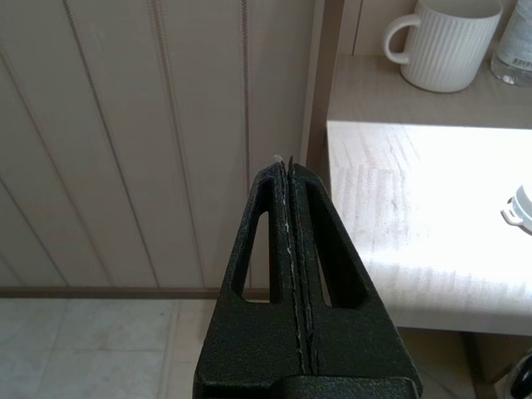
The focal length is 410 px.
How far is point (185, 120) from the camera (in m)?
0.70
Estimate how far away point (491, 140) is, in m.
0.44
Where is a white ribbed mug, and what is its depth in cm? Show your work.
Position in the image: (453, 22)
Edges: (399, 17), (484, 54)
Span in pixels = √((484 - 399)² + (54 - 17)²) = 93 px
True span ≈ 10.6 cm
Distance = focal length × true span / span in pixels = 410 × 10.6 / 93 = 46.7 cm
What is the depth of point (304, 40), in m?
0.58
